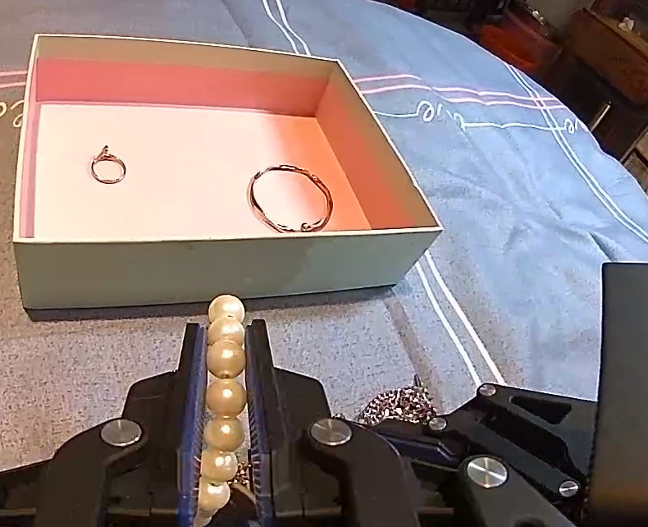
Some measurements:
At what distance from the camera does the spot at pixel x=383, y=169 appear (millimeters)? 292 millimeters
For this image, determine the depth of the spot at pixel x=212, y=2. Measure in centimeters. 41.3 centimeters
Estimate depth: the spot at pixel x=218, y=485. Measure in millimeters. 122 millimeters
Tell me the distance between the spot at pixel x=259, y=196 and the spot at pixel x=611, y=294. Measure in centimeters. 21.8 centimeters
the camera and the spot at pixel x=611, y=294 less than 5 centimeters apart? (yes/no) No
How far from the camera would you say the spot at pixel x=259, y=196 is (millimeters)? 288 millimeters
